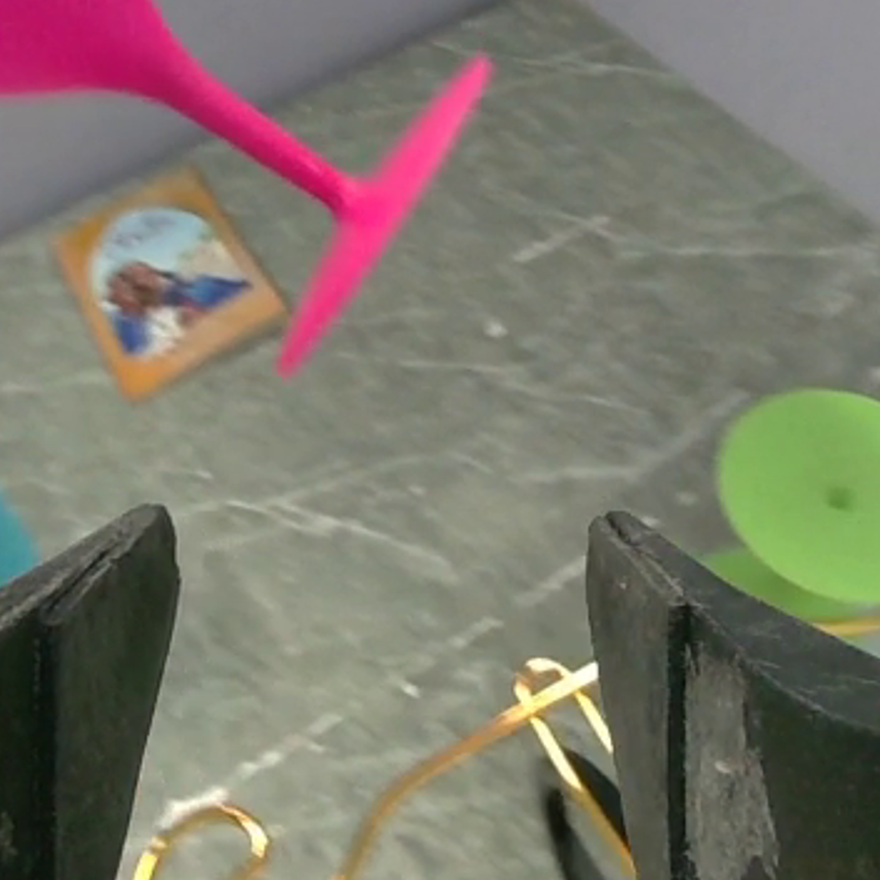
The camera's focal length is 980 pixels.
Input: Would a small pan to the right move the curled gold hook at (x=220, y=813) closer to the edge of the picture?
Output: yes
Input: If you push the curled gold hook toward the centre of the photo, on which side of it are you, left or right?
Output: left
